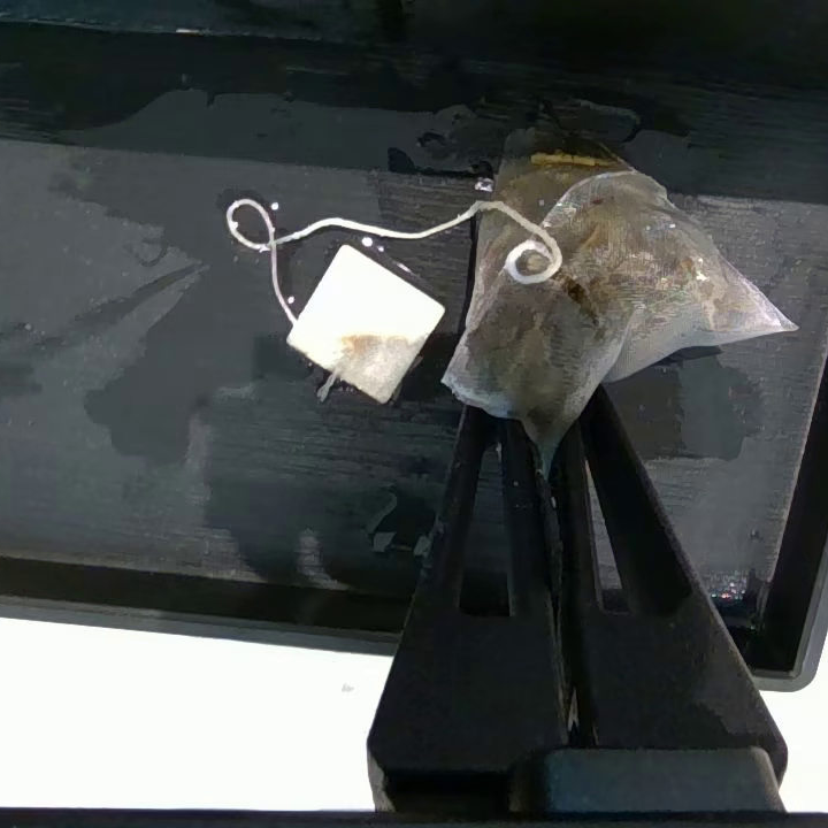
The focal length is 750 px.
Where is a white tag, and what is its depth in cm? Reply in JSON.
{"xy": [370, 317], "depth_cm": 13.4}
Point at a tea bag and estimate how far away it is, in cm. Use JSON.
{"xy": [646, 294], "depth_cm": 10.2}
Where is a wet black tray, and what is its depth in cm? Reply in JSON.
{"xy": [43, 444], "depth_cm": 14.0}
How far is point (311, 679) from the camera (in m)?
0.16
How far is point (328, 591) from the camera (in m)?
0.15
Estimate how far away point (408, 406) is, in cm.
13.9
